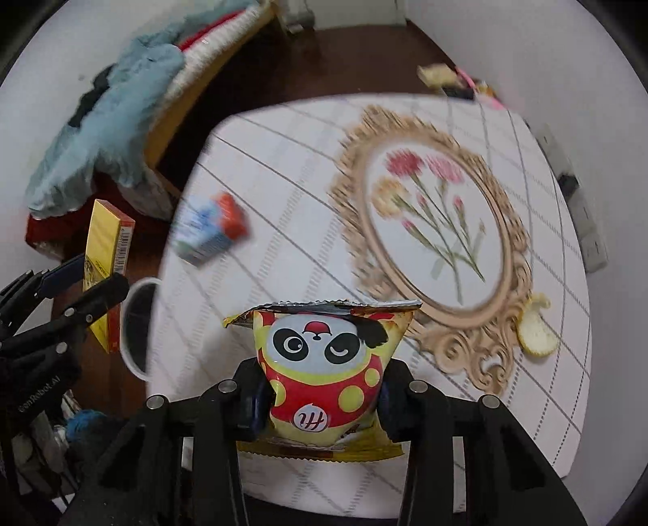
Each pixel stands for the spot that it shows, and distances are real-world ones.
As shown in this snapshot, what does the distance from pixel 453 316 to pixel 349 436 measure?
17.7 centimetres

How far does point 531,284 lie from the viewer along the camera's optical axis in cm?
20.1

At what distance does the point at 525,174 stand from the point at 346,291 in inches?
11.80

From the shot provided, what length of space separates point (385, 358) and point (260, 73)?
183.5cm

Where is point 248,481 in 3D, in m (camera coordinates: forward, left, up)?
(0.197, 0.082, -0.230)

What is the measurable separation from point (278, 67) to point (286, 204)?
162.3cm

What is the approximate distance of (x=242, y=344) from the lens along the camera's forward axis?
24.7 cm

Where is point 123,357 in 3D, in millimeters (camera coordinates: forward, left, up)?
(461, 509, -212)

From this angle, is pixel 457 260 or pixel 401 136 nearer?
pixel 457 260

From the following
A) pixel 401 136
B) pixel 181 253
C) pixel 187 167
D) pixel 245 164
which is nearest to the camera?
pixel 181 253

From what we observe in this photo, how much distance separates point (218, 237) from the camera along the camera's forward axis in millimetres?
266

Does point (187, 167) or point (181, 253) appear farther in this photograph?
point (187, 167)

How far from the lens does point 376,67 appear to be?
1039 mm

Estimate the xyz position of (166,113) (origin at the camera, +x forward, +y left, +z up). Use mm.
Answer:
(547, 492, 508)

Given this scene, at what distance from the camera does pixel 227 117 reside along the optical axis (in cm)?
109.3

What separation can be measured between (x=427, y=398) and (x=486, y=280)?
0.660 feet

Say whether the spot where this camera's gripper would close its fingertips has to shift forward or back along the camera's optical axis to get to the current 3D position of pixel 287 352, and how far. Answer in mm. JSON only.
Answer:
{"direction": "back", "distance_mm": 45}

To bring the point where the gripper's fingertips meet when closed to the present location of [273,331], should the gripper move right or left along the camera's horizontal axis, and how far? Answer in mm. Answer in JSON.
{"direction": "left", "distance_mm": 20}

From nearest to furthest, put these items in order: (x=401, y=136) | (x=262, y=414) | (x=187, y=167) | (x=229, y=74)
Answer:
(x=262, y=414)
(x=401, y=136)
(x=187, y=167)
(x=229, y=74)

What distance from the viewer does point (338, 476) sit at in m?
0.186

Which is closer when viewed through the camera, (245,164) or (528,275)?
(528,275)

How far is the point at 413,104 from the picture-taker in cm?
30.9

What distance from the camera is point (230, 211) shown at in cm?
26.5

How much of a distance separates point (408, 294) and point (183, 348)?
0.262m

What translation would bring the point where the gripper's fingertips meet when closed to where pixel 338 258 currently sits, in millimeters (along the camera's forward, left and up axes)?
(126, -16, 53)

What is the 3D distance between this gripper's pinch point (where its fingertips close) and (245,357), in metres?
0.148

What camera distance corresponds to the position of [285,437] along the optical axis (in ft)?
0.248
